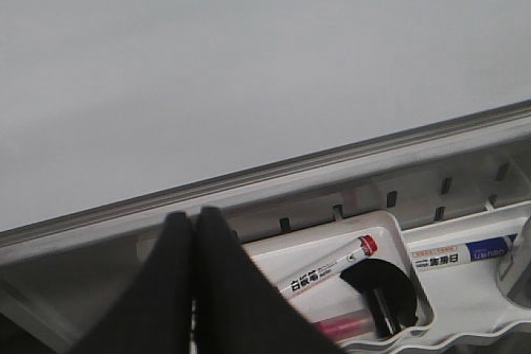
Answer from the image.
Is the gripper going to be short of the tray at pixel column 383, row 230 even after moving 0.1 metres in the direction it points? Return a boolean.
true
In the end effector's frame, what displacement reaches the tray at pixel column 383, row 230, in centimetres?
You'd move 15 centimetres to the right, 16 centimetres down and 24 centimetres forward.
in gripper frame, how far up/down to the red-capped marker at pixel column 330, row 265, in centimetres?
It's 18 centimetres down.
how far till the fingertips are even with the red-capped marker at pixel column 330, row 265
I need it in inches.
Roughly 9 inches ahead of the tips.
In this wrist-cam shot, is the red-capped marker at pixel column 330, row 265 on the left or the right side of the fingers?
Right.
